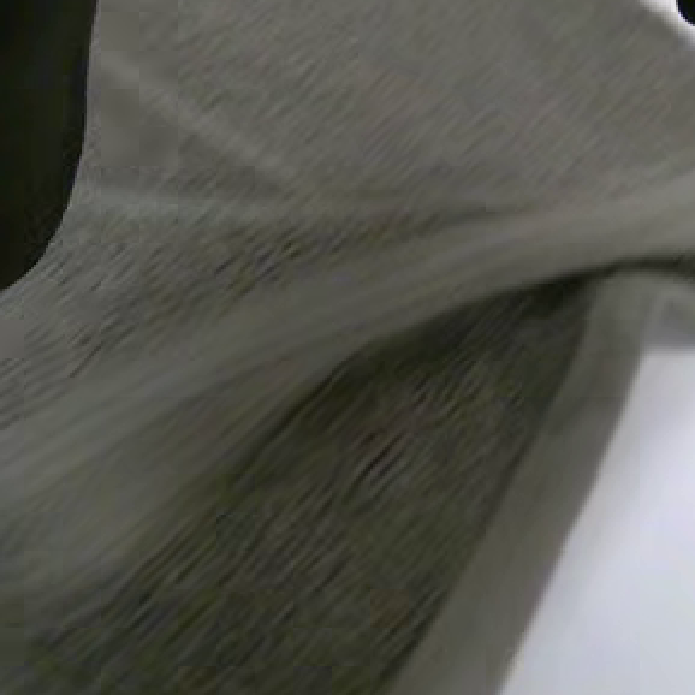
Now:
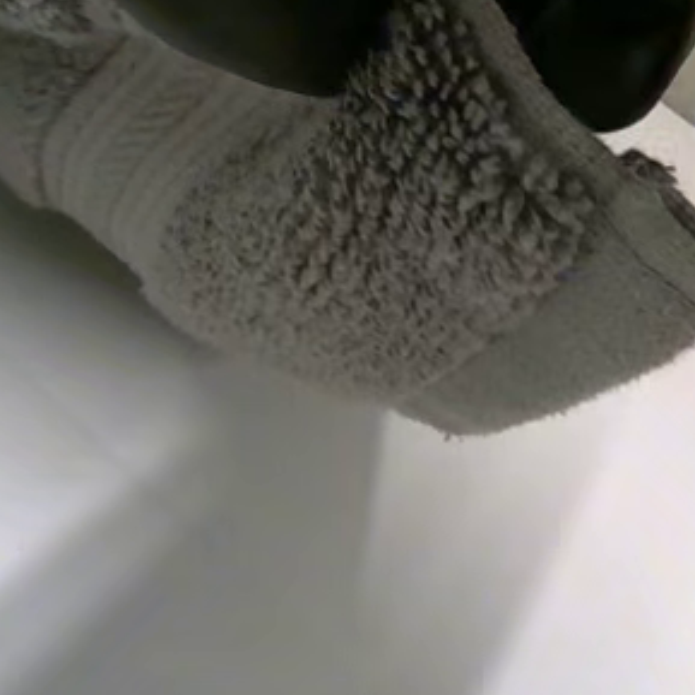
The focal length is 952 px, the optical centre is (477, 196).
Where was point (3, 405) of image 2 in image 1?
[570, 636]
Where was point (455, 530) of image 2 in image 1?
out of view
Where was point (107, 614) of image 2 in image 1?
out of view
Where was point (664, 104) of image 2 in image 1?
out of view
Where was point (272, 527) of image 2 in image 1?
out of view
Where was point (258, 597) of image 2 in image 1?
out of view
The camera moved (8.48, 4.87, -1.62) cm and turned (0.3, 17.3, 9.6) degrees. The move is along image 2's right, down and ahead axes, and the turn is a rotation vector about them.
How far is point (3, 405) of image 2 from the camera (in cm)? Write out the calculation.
In image 1: (570, 636)
Lens distortion: small
Corrected for the turn = (570, 636) rotated by (-0.3, -17.3, -9.6) degrees = (355, 647)
Parallax in x = 355 - 3 = 352 px
Pixels from centre = 355 - 477 = -122 px
Depth = (focal length × move right - pixels from centre × move ahead) / parallax = (952 × 8.48 - (-122) × (-1.62)) / 352 = (8072.96 - 197.64) / 352 = 7875.32 / 352 = 22.4 cm
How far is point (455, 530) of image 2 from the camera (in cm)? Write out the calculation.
In image 1: out of view, so can't triangulate
Estimated depth ≈ 26.5 cm
